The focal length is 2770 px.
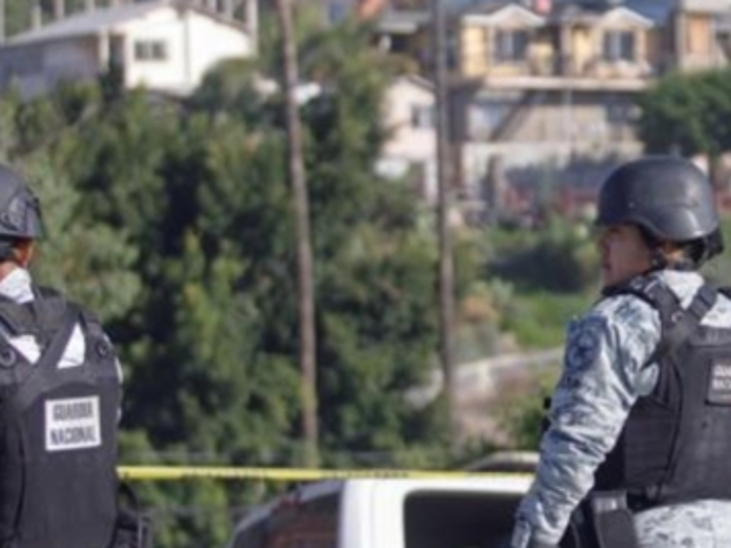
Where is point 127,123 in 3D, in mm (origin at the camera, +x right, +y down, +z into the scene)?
(-3980, -2537, 47451)

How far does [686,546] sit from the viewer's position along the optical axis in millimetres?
6774

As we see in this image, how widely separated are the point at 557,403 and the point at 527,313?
58.5m

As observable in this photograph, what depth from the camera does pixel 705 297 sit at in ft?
22.5

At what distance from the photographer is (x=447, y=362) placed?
1813 inches

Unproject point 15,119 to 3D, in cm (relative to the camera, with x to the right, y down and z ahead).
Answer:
(-578, -256, 4688)

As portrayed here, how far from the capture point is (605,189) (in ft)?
22.5

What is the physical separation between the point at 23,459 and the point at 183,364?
125 feet

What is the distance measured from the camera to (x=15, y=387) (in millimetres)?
5966

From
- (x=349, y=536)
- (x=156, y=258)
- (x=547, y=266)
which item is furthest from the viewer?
(x=547, y=266)

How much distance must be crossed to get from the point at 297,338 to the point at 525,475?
113 feet

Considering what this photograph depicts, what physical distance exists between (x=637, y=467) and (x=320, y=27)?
70443mm

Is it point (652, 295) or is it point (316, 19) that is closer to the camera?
point (652, 295)

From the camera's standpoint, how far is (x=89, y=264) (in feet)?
136

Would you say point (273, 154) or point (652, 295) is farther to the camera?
point (273, 154)

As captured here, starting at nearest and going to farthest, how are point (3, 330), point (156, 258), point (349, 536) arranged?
point (3, 330) < point (349, 536) < point (156, 258)

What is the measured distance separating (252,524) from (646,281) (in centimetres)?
519

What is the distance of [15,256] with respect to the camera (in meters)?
6.17

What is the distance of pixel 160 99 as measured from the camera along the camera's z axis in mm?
62724

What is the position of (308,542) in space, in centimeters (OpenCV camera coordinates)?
(-23, 110, 1138)

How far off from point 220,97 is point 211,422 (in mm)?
30196

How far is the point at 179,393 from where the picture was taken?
4397cm
